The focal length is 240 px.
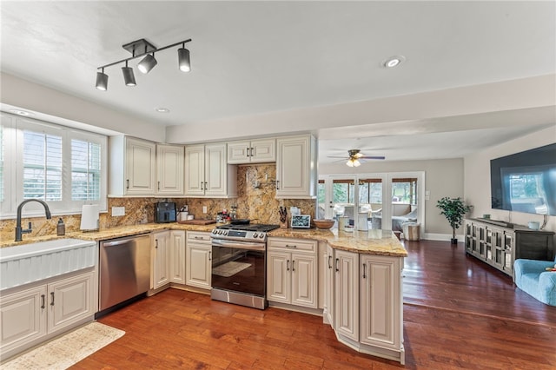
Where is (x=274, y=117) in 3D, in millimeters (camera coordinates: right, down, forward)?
(-52, -896, 3209)

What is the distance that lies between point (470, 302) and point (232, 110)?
3994 millimetres

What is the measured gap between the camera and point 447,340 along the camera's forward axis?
236 centimetres

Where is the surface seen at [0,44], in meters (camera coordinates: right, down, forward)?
(-2.02, -1.02, 1.75)

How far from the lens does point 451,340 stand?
2342 mm

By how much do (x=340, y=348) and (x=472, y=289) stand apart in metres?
2.66

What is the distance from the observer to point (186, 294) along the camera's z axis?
11.1 feet

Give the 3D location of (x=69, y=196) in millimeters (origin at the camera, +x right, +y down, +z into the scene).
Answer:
(-2609, 146, 3012)

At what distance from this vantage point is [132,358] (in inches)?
82.1

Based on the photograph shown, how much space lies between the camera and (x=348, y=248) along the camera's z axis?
7.31 feet

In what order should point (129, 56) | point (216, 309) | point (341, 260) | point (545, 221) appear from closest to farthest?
1. point (129, 56)
2. point (341, 260)
3. point (216, 309)
4. point (545, 221)

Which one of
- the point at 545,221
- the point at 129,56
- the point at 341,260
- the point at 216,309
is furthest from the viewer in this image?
the point at 545,221

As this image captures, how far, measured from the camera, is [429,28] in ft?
5.15

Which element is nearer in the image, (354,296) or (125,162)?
(354,296)

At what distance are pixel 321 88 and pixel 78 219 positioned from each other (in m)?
3.39

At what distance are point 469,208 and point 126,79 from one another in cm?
800

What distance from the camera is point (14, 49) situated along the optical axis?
182 cm

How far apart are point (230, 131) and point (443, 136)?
3.85 metres

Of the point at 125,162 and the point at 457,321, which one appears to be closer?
the point at 457,321

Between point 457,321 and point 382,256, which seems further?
point 457,321

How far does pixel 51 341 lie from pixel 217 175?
2.48 meters

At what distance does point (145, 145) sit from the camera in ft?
12.0

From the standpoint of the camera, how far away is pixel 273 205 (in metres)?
3.71
